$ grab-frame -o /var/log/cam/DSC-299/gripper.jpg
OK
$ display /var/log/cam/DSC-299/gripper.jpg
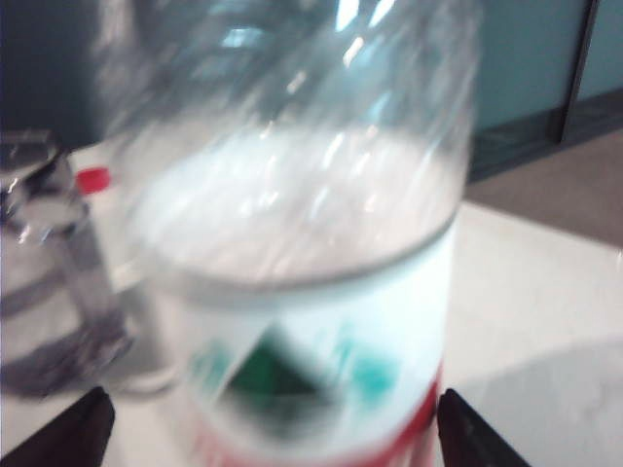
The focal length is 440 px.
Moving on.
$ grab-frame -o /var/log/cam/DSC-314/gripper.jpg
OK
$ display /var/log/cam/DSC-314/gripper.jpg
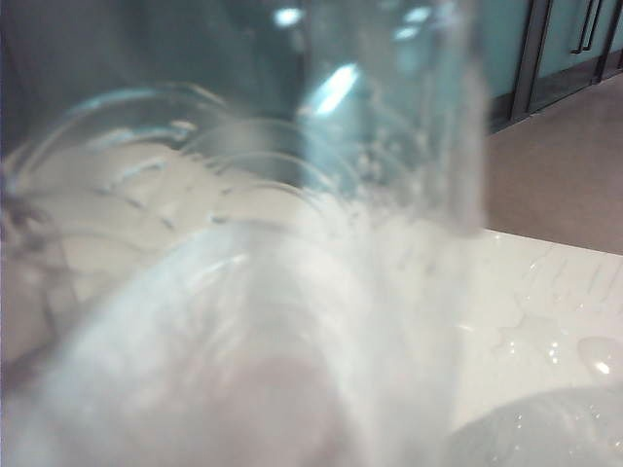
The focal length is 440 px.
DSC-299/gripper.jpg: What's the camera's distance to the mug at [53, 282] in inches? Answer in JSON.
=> {"value_in": 7.2}
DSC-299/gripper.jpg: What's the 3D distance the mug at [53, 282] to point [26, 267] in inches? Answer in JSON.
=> {"value_in": 0.5}
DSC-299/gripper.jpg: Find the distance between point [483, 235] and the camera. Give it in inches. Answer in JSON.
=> {"value_in": 12.1}
